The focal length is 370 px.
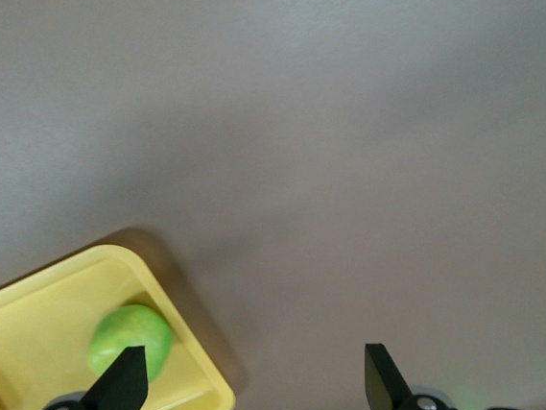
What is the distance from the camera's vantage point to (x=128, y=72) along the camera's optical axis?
13.26 inches

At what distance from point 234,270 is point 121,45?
0.803 feet

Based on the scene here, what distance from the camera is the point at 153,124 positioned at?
1.159ft

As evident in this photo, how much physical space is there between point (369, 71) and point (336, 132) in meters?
0.063

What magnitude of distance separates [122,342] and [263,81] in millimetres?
281

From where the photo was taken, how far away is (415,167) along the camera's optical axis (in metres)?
0.386

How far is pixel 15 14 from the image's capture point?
316mm

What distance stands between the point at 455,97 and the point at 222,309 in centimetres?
33.7

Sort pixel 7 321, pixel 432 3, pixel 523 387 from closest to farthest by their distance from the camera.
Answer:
1. pixel 432 3
2. pixel 7 321
3. pixel 523 387

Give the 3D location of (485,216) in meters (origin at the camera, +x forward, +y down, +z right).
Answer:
(0.412, 0.013, 0.240)

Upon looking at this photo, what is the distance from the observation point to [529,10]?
0.342 metres

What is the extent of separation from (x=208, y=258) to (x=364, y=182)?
18.5cm

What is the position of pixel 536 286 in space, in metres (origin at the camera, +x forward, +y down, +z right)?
(0.452, 0.102, 0.331)

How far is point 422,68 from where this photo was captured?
353 mm

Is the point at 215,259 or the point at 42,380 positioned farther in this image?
the point at 42,380

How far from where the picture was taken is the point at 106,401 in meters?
0.114

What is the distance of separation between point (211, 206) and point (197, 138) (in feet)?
0.232

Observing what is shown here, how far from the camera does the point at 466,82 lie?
14.19 inches

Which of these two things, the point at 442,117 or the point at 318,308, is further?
the point at 318,308

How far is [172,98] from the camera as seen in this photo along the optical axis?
0.347 m

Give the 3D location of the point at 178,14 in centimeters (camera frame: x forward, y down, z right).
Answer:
(32.4, -16.3, -8.2)

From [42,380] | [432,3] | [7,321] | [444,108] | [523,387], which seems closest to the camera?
[432,3]

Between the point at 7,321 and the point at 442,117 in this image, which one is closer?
the point at 442,117
